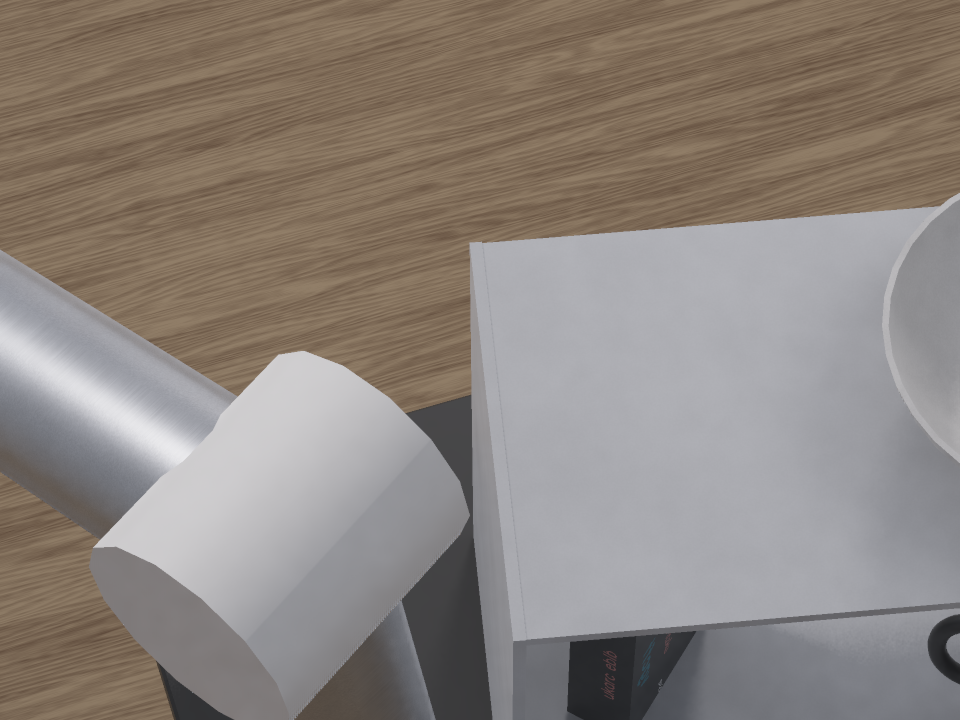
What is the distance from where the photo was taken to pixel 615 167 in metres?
2.89

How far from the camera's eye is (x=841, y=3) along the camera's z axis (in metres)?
2.98

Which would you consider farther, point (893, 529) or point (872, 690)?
point (872, 690)

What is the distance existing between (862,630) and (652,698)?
0.409 feet

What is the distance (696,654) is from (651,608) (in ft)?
1.04

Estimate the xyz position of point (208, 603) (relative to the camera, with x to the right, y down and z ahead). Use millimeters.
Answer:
(-100, 90, 1203)

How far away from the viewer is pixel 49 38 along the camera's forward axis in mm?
2967

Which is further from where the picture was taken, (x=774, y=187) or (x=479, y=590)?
(x=774, y=187)

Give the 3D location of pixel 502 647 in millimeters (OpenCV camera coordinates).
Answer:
(11, 139, 1572)

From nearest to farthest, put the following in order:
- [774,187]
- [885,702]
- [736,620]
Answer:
[736,620]
[885,702]
[774,187]

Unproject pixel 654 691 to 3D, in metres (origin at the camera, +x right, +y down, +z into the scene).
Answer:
(0.094, 0.178, 1.752)

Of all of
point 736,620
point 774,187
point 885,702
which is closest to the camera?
point 736,620

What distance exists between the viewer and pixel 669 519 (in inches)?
58.66

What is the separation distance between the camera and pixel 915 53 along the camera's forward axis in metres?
2.95

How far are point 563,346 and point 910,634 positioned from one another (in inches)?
13.80

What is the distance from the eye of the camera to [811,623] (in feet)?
5.86

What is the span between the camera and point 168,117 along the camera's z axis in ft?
9.58

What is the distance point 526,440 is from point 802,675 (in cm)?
32.9

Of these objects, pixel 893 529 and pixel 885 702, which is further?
pixel 885 702

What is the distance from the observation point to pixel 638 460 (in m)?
1.51

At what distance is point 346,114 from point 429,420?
43.09 inches

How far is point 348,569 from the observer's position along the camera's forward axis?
1231 mm

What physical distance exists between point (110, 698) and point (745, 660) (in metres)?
0.96
